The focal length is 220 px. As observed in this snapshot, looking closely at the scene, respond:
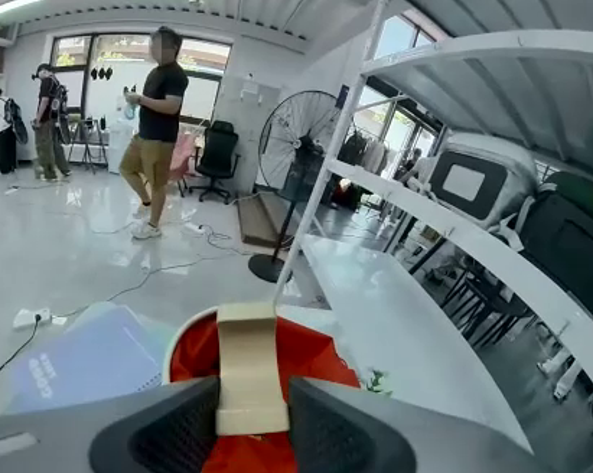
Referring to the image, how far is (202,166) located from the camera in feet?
9.768

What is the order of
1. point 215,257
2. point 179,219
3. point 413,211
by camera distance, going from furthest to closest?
point 179,219 → point 215,257 → point 413,211

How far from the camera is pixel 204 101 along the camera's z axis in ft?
11.503

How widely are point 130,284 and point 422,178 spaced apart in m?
1.710

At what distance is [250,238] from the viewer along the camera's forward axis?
2.264 meters

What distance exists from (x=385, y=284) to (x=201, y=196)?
2.779m

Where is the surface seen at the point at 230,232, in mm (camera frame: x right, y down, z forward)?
(-734, -52, 2349)

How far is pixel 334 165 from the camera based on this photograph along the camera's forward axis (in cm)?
89.4

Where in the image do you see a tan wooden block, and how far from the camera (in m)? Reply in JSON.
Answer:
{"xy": [248, 368], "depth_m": 0.090}

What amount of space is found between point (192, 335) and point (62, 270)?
179.1cm

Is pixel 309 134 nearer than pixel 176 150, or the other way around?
pixel 309 134

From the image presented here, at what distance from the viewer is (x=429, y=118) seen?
467.2 centimetres

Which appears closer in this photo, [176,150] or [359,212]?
[176,150]

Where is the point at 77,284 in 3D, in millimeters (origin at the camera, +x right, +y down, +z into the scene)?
(-1473, 276, 993)

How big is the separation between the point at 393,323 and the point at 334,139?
2.501 feet

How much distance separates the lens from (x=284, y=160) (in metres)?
3.682

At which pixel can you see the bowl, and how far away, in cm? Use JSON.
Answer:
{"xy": [323, 356], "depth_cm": 20.2}

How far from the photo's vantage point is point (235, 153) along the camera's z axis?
10.984ft

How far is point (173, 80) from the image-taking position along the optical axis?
121.2 cm
